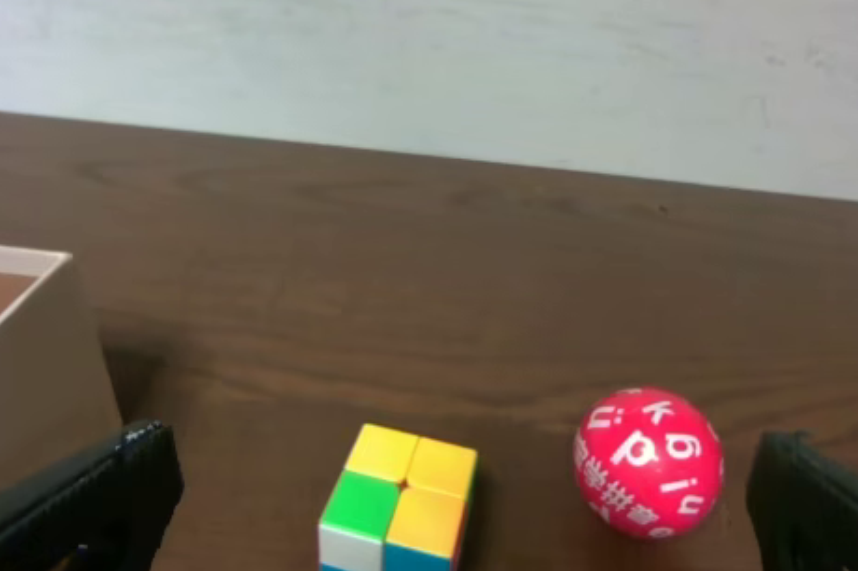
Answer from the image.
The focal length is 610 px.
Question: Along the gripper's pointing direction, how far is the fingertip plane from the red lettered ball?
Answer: 11.3 cm.

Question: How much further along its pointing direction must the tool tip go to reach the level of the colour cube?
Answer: Approx. 8.6 cm.

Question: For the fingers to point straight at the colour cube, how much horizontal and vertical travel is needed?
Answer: Go 2.1 cm to the left and 10.4 cm down.

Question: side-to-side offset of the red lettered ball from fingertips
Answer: Close to 7.7 cm to the right.

